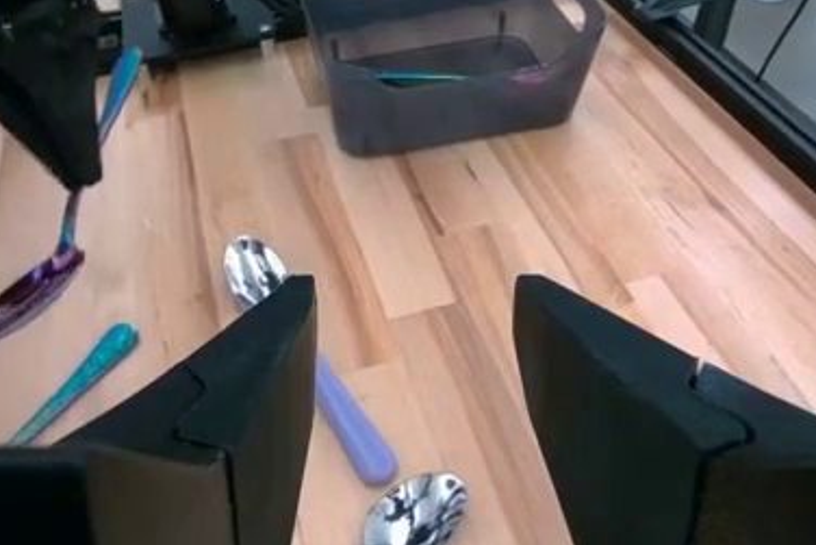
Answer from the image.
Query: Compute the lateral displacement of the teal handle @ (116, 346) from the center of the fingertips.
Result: The lateral shift required before the jaws line up with the teal handle @ (116, 346) is 146 millimeters to the left.
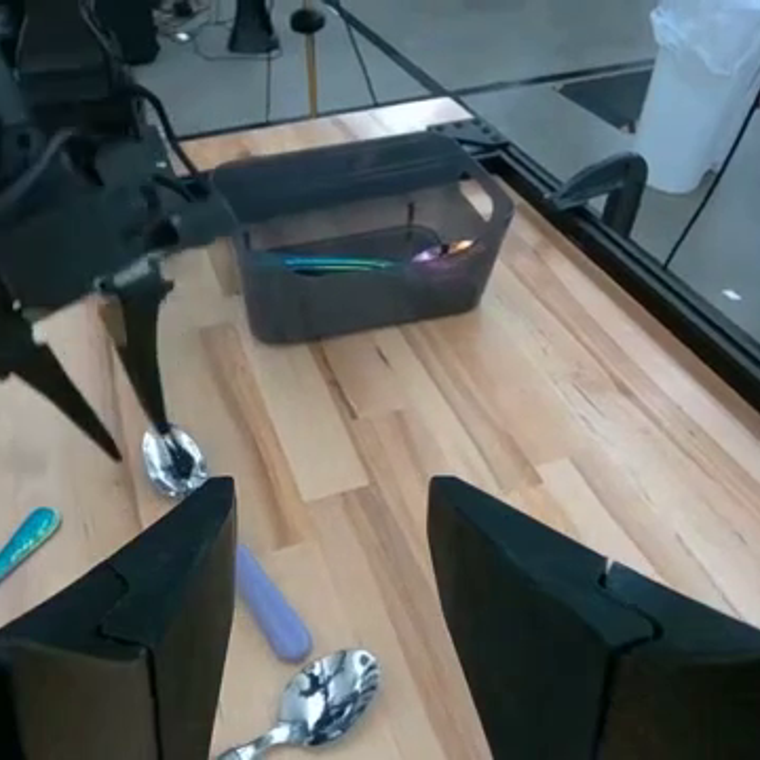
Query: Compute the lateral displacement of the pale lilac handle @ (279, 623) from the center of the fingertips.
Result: The lateral shift required before the jaws line up with the pale lilac handle @ (279, 623) is 10 millimeters to the left.
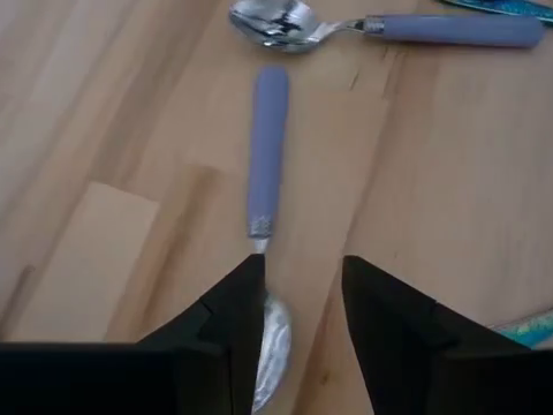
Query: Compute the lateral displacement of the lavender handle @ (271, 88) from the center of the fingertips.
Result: The lateral shift required before the jaws line up with the lavender handle @ (271, 88) is 13 millimeters to the left.
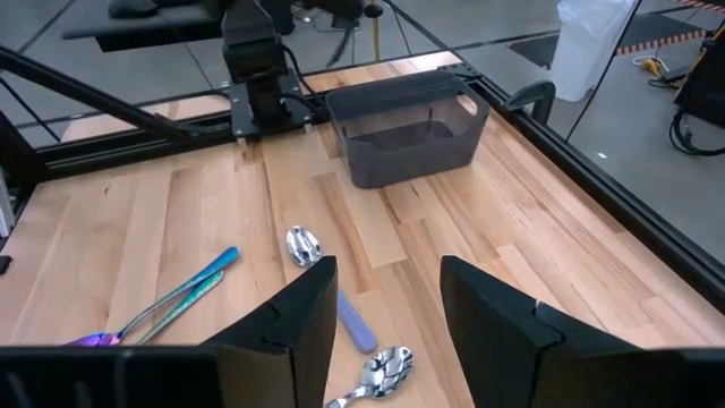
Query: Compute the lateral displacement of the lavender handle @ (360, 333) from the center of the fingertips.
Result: The lateral shift required before the jaws line up with the lavender handle @ (360, 333) is 10 millimeters to the left.
